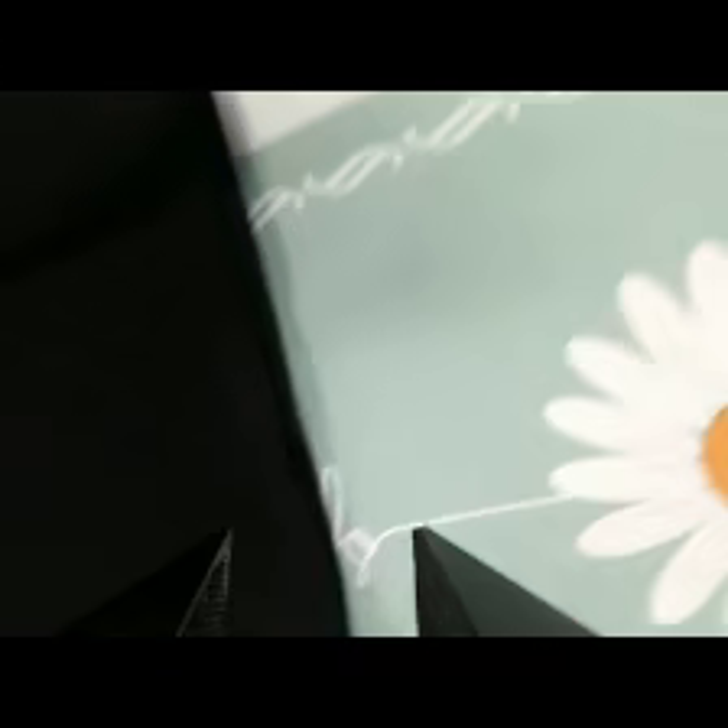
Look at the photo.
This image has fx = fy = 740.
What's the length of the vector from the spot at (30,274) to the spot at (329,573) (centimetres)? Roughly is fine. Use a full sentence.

Going straight from the spot at (30,274) to the spot at (329,573) covers 17 cm.

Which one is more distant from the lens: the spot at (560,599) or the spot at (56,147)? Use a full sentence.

Given the spot at (560,599) and the spot at (56,147), the farther one from the lens is the spot at (56,147).

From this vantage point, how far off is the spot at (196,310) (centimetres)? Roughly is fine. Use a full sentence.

In camera coordinates, the spot at (196,310) has a depth of 27 cm.

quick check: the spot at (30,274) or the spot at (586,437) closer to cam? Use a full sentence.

From the camera's viewpoint, the closer of the spot at (30,274) and the spot at (586,437) is the spot at (586,437).

